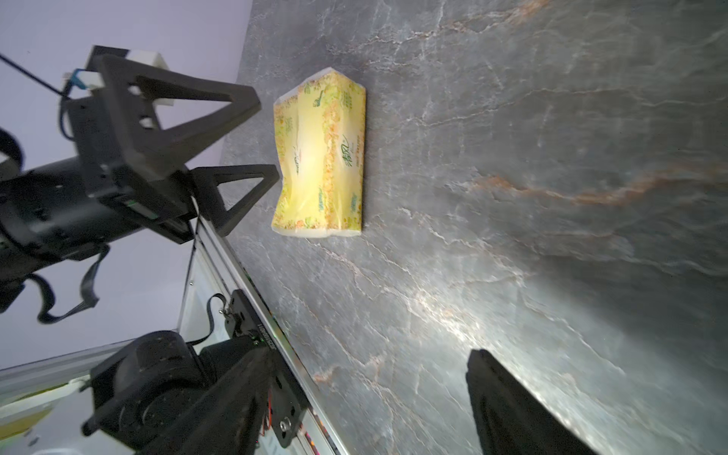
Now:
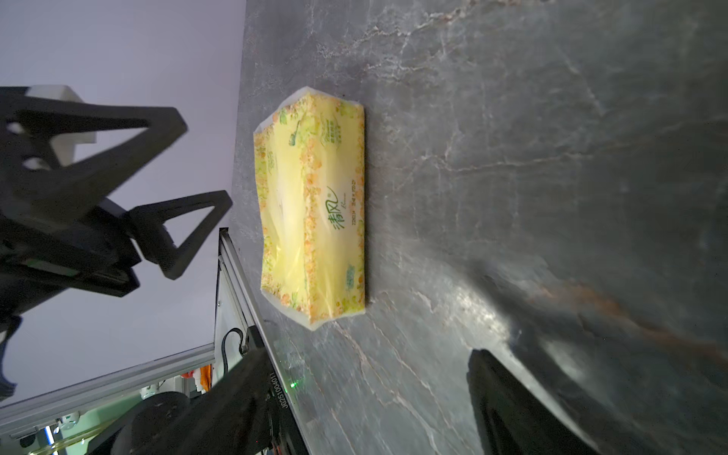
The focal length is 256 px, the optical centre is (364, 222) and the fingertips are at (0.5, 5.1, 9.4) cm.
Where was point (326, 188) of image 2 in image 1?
[342, 136]
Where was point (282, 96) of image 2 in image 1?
[290, 82]
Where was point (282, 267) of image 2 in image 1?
[294, 205]
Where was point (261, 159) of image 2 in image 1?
[280, 124]
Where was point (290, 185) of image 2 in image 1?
[312, 135]
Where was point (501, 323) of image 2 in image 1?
[453, 210]
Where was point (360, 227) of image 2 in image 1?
[360, 169]
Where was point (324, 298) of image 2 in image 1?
[337, 213]
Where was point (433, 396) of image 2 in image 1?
[411, 274]
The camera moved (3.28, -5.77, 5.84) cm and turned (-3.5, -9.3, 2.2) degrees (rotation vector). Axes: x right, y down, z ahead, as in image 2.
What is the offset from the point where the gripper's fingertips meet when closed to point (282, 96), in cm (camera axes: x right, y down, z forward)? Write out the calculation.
In image 1: (290, 82)
Lens distortion: small
With the camera's turn undone = (290, 82) rotated by (3.5, 9.3, -2.2) degrees = (326, 69)
Parallax in x = 326 − 282 = 44 px
Pixels from centre = 326 − 364 = -38 px
Depth = (focal length × move right − pixels from centre × move ahead) / parallax = (256 × 3.28 − (-38) × 5.84) / 44 = (839.68 − (-221.92)) / 44 = 1061.6 / 44 = 24.1 cm
Right of the camera ≈ -7.7 cm
Down from the camera ≈ -11.1 cm
From the fingertips = (right, down, depth) − fingertips = (-7.7, -11.1, 24.1) − (0.5, 5.1, 9.4) = (-8.2, -16.2, 14.7) cm
Is that point where the fingertips would close? no
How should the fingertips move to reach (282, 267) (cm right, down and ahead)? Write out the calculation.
In image 1: (294, 205)
Lens distortion: small
With the camera's turn undone = (294, 205) rotated by (3.5, 9.3, -2.2) degrees = (336, 192)
Parallax in y = 192 − 267 = -75 px
Pixels from centre = 192 − 222 = -30 px
Depth = (focal length × move down − pixels from centre × move ahead) / parallax = (256 × (-5.77) − (-30) × 5.84) / (-75) = (-1477.12 − (-175.2)) / (-75) = -1301.92 / (-75) = 17.4 cm
Right of the camera ≈ -5.5 cm
Down from the camera ≈ 2.8 cm
From the fingertips = (right, down, depth) − fingertips = (-5.5, 2.8, 17.4) − (0.5, 5.1, 9.4) = (-6.0, -2.3, 8.0) cm
Is that point where the fingertips would close? no
